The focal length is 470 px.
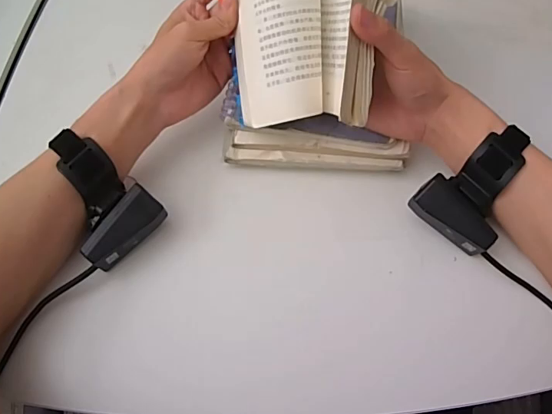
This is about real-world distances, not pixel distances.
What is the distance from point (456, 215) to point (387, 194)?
63 mm

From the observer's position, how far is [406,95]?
1.083 ft

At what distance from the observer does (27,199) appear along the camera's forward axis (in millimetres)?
302

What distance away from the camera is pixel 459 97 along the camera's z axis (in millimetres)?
331

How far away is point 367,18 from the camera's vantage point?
0.274m

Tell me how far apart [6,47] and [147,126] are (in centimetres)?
26.0

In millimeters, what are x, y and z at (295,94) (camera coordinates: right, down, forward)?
(14, -83, 342)

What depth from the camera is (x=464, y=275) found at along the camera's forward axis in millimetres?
352

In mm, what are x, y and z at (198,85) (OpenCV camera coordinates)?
(-65, -98, 377)

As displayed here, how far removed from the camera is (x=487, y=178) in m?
0.323

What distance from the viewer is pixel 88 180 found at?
32.8 centimetres

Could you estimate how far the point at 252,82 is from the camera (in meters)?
0.351

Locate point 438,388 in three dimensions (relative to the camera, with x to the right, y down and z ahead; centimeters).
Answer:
(11.5, 13.4, 31.2)

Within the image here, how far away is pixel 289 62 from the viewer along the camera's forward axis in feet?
1.101

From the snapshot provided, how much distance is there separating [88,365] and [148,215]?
0.124 metres

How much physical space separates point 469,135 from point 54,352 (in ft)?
1.179
